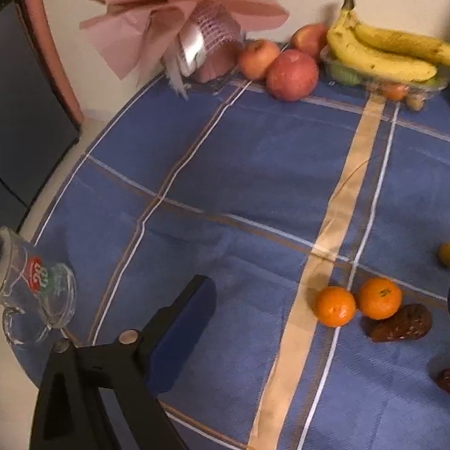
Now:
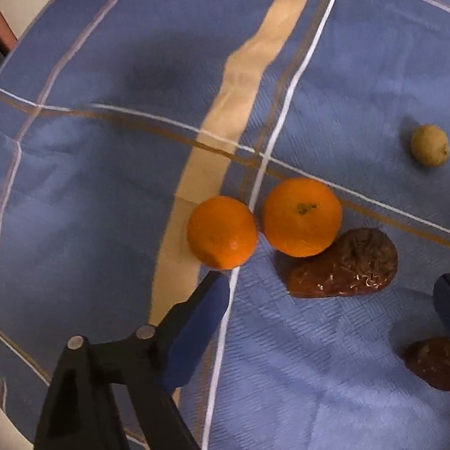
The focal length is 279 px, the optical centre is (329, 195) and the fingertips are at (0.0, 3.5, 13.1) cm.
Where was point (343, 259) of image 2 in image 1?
[403, 319]
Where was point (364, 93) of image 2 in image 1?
[411, 221]
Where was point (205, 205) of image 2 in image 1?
[326, 291]
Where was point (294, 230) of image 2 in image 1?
[378, 305]
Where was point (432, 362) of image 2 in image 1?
out of view
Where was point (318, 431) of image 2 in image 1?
[380, 431]
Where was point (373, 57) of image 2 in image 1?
[416, 195]
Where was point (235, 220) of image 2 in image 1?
[346, 299]
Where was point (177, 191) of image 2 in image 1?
[300, 281]
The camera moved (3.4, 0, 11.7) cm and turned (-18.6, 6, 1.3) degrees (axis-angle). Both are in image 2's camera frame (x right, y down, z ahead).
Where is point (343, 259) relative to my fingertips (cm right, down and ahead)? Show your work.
Match in image 1: (403, 319)
Lens distortion: too large to triangulate
Estimated depth ≈ 12.7 cm
Right of the camera = (x − centre x) × depth ÷ focal length = (343 − 329) × 12.7 ÷ 279 = 0.6 cm
Down from the camera = (y − centre y) × depth ÷ focal length = (259 − 195) × 12.7 ÷ 279 = 2.9 cm
From the fingertips = (right, down, depth) − fingertips = (0.6, 2.9, 12.7) − (0.0, 3.5, 13.1) = (0.6, -0.6, -0.4) cm
Between the fingers? yes
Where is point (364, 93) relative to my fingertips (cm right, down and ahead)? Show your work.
Match in image 1: (411, 221)
Lens distortion: too large to triangulate
Estimated depth ≈ 17.7 cm
Right of the camera ≈ 2.4 cm
Down from the camera ≈ -6.8 cm
From the fingertips = (right, down, depth) − fingertips = (2.4, -6.8, 17.7) − (0.0, 3.5, 13.1) = (2.4, -10.3, 4.6) cm
Between the fingers? no
